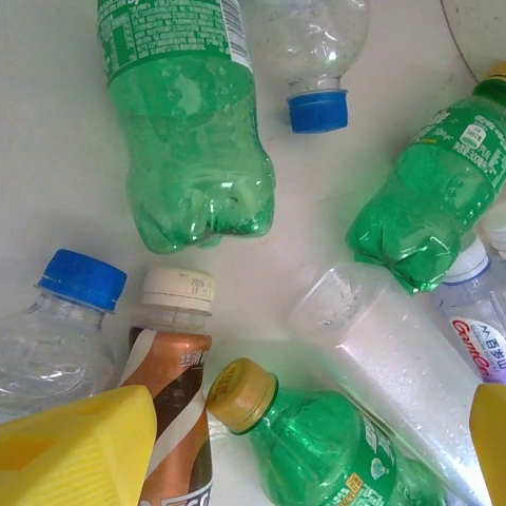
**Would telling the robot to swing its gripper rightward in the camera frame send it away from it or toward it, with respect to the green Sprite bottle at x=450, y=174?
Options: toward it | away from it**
toward it

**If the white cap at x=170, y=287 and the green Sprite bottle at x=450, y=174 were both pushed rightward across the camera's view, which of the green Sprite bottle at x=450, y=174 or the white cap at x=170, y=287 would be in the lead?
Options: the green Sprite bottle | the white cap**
the green Sprite bottle

